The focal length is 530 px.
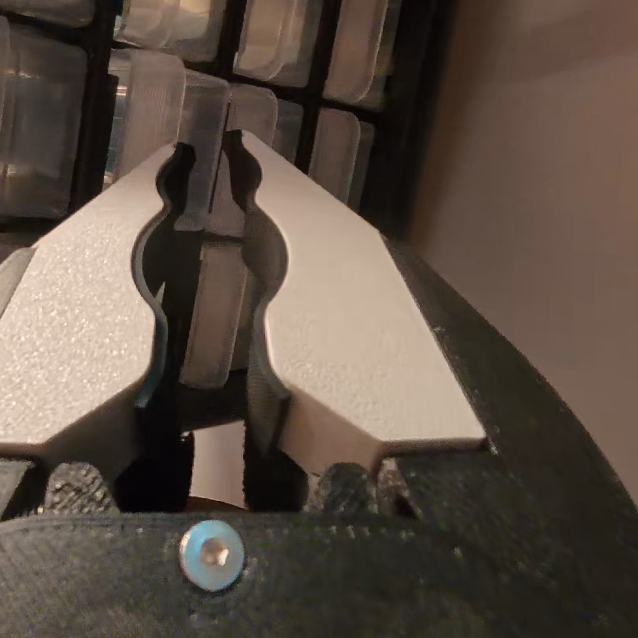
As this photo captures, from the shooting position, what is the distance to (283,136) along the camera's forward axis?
20.0cm

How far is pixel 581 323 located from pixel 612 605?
16.6 centimetres

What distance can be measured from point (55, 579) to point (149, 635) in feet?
0.033

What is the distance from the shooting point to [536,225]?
0.220 m

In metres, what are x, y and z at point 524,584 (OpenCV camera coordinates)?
(0.018, 0.023, 0.060)

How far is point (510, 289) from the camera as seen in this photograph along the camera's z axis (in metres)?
0.230

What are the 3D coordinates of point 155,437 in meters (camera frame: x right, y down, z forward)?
(-0.056, 0.038, 0.183)

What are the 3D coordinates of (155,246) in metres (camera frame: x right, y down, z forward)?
(-0.031, -0.014, 0.094)

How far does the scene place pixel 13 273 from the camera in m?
0.081

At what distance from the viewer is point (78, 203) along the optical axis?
148mm

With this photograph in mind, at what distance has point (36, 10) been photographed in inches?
4.65

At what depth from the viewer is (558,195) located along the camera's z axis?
21.3 cm

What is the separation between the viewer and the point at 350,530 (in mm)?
60

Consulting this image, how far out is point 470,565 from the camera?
0.060 metres
